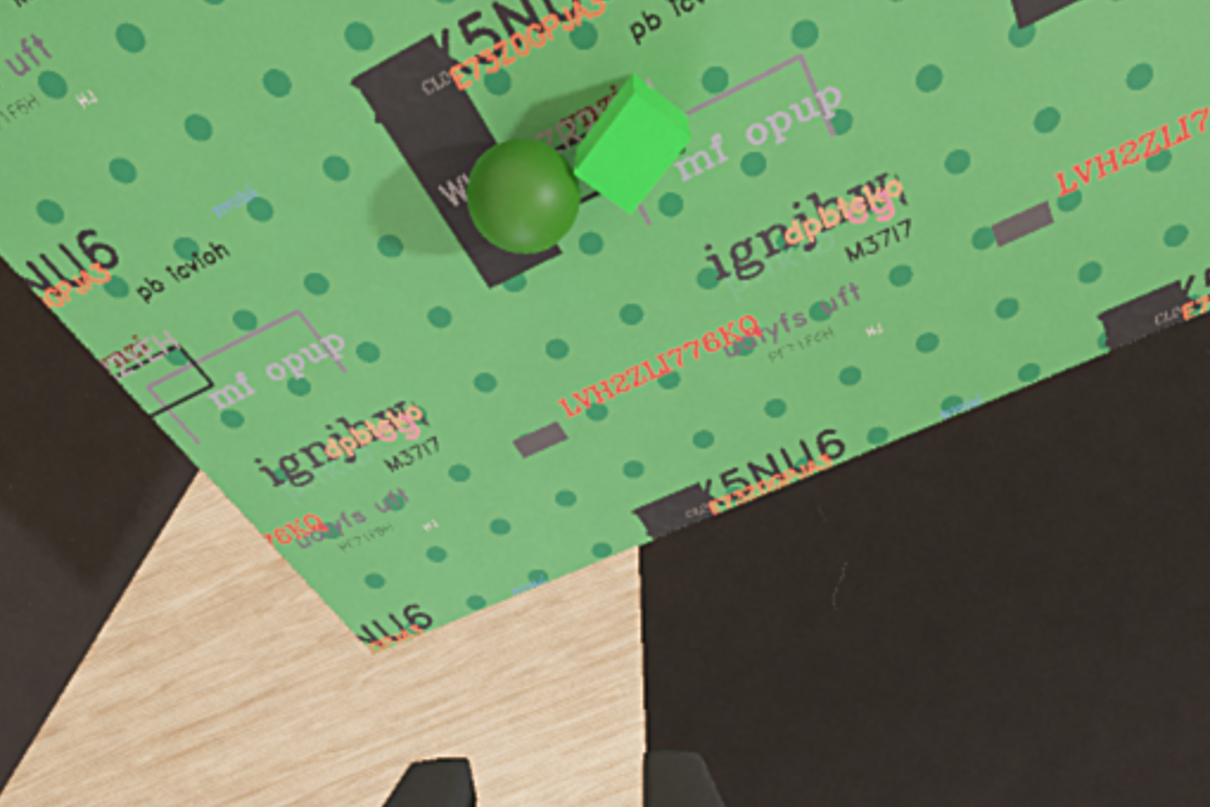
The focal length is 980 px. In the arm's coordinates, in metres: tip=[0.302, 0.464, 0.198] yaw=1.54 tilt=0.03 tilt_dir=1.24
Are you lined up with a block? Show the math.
Block: at (632, 143)
Going straight down, the gripper lands at: (595, 95)
Offset right in the image ≈ 0.012 m
Offset up in the image ≈ -0.010 m
Image right, in the arm's axes = (cos(yaw), sin(yaw)) = (cos(1.54), sin(1.54)) = (0.031, 1.000)
Image up, in the arm's axes = (-sin(yaw), cos(yaw)) = (-1.000, 0.031)
Move = offset right × image right + offset up × image up = 0.012 × (0.031, 1.000) + (-0.010) × (-1.000, 0.031) = (0.010, 0.012) m
New position = tip + move = (0.302, 0.464) + (0.010, 0.012) = (0.312, 0.476) m
Distance to move = √(0.010² + 0.012²) = 0.016 m
Lined up (within 0.02 m)? 0.016 < 0.02, so yes
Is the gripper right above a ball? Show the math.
Ball: at (523, 195)
Going straight down, the gripper lands at: (595, 95)
Offset right in the image ≈ -0.024 m
Offset up in the image ≈ -0.023 m
Image right, in the arm's axes = (cos(yaw), sin(yaw)) = (cos(1.54), sin(1.54)) = (0.031, 1.000)
Image up, in the arm's axes = (-sin(yaw), cos(yaw)) = (-1.000, 0.031)
Move = offset right × image right + offset up × image up = -0.024 × (0.031, 1.000) + (-0.023) × (-1.000, 0.031) = (0.022, -0.025) m
New position = tip + move = (0.302, 0.464) + (0.022, -0.025) = (0.324, 0.439) m
Distance to move = √(0.022² + (-0.025)²) = 0.033 m
Lined up (within 0.02 m)? 0.033 ≥ 0.02, so no
